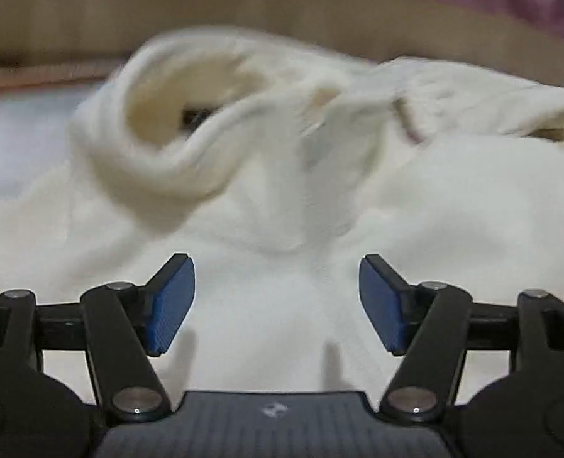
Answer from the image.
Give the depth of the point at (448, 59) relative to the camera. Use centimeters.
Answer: 40.1 centimeters from the camera.
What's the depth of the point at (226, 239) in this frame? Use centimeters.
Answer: Somewhere near 27.4 centimeters.
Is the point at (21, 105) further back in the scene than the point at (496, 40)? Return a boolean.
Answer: false
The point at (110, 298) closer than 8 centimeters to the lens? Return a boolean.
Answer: false
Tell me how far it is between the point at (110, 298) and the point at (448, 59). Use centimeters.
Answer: That's roughly 39.6 centimeters.
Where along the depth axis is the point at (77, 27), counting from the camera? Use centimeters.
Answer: Looks like 31.5 centimeters.
